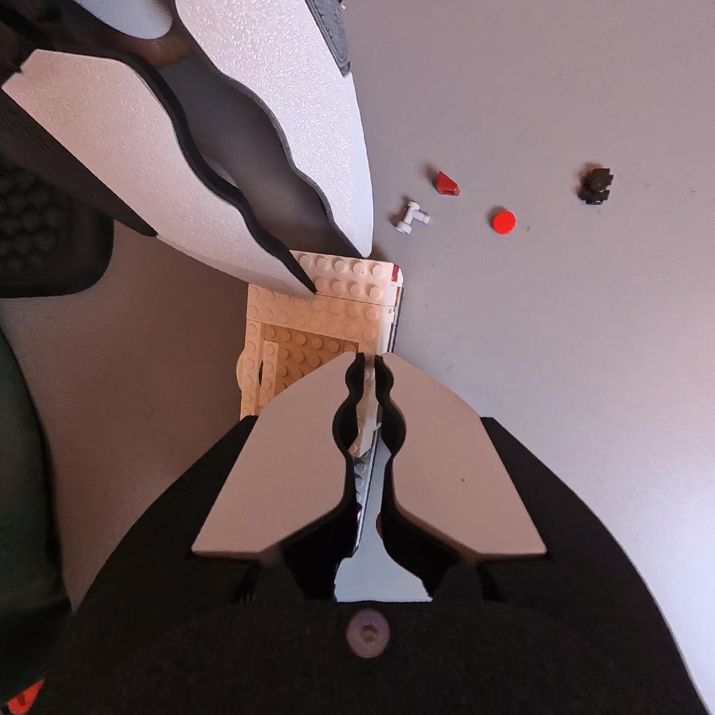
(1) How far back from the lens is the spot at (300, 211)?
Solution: 17.4 centimeters.
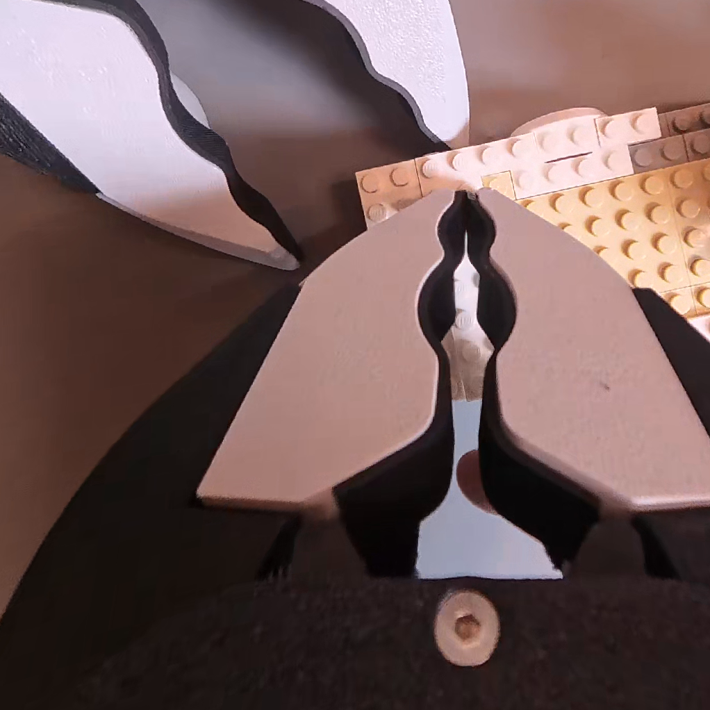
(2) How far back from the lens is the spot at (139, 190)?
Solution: 13.4 centimeters.
